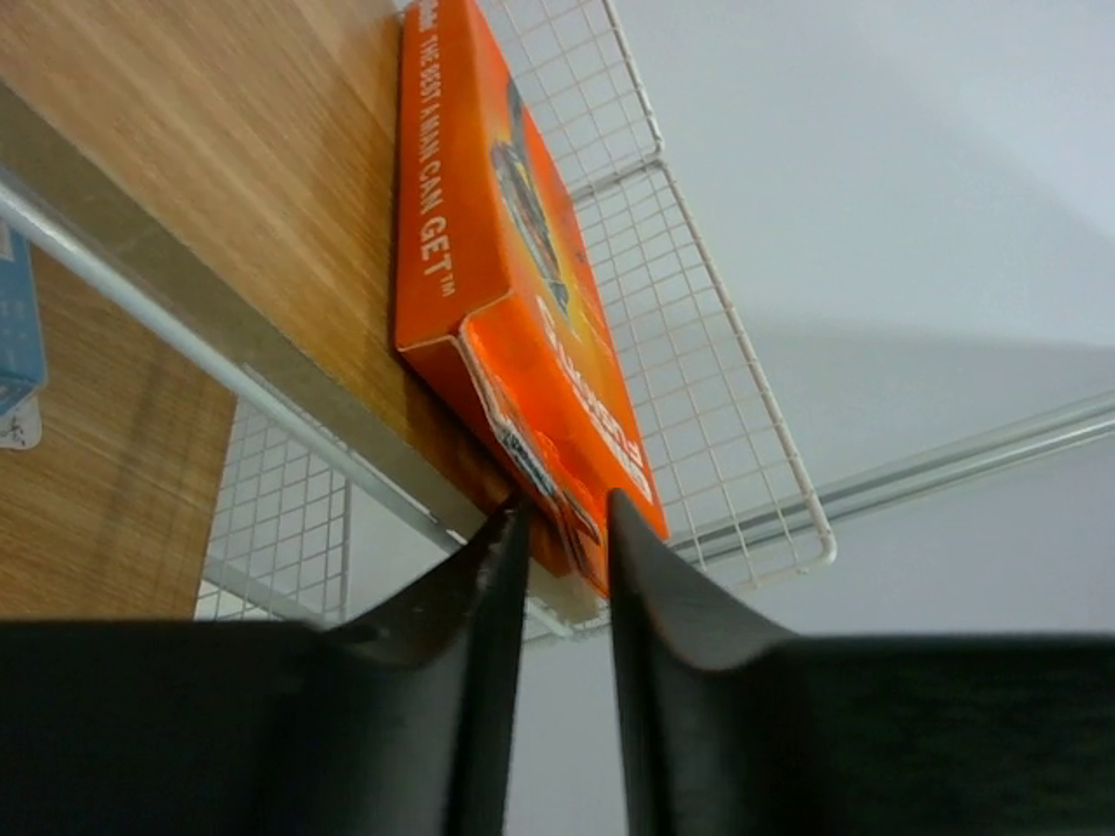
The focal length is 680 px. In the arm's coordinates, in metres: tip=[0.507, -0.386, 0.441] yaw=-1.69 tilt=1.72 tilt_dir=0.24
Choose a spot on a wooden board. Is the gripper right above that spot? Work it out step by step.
Wooden board: at (107, 505)
Spot straight below the gripper: (560, 505)
Offset right in the picture ≈ -0.015 m
Offset up in the picture ≈ 0.076 m
Picture right, in the arm's axes = (cos(yaw), sin(yaw)) = (cos(-1.69), sin(-1.69)) = (-0.119, -0.993)
Picture up, in the arm's axes = (-sin(yaw), cos(yaw)) = (0.993, -0.119)
Move = offset right × picture right + offset up × picture up = -0.015 × (-0.119, -0.993) + 0.076 × (0.993, -0.119) = (0.077, 0.006) m
Target = tip + move = (0.507, -0.386) + (0.077, 0.006) = (0.584, -0.380) m
Length of the move = √(0.077² + 0.006²) = 0.077 m
Lined up (within 0.02 m)? 0.077 ≥ 0.02, so no
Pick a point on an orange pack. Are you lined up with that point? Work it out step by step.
Orange pack: at (500, 326)
Spot straight below the gripper: (560, 505)
Offset right in the picture ≈ -0.043 m
Offset up in the picture ≈ -0.002 m
Picture right, in the arm's axes = (cos(yaw), sin(yaw)) = (cos(-1.69), sin(-1.69)) = (-0.119, -0.993)
Picture up, in the arm's axes = (-sin(yaw), cos(yaw)) = (0.993, -0.119)
Move = offset right × picture right + offset up × picture up = -0.043 × (-0.119, -0.993) + (-0.002) × (0.993, -0.119) = (0.003, 0.043) m
Target = tip + move = (0.507, -0.386) + (0.003, 0.043) = (0.510, -0.343) m
Length of the move = √(0.003² + 0.043²) = 0.043 m
Lined up (within 0.02 m)? 0.043 ≥ 0.02, so no
